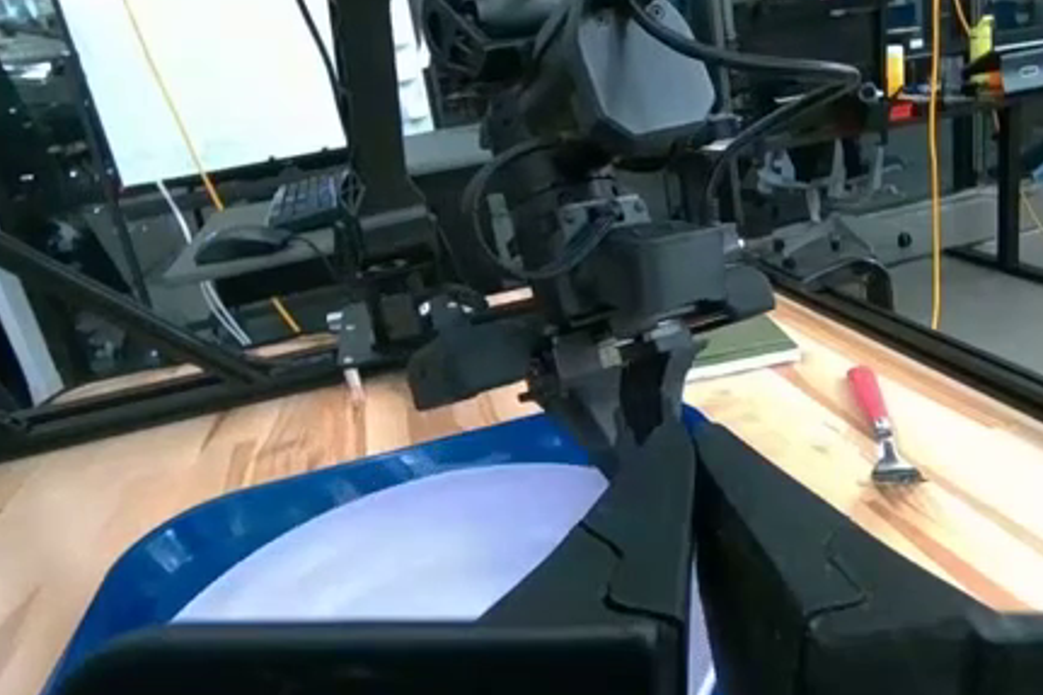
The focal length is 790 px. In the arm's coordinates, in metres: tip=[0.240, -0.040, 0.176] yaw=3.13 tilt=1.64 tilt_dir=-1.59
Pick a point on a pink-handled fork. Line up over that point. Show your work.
Pink-handled fork: pixel (882, 422)
Where the gripper would land: below the picture
Gap right in the picture: about 0.130 m
Gap up in the picture: about 0.362 m
Picture right, in the arm's axes = (cos(yaw), sin(yaw)) = (cos(3.13), sin(3.13)) = (-1.000, 0.012)
Picture up, in the arm's axes = (-sin(yaw), cos(yaw)) = (-0.012, -1.000)
Move = gap right * picture right + gap up * picture up = 0.130 * (-1.000, 0.012) + 0.362 * (-0.012, -1.000) = (-0.134, -0.360) m
Goal = tip + move = (0.240, -0.040) + (-0.134, -0.360) = (0.106, -0.400) m
Length of the move = sqrt((-0.134)^2 + (-0.360)^2) = 0.384 m
Lined up before moving (within 0.02 m)? 0.384 >= 0.02, so no
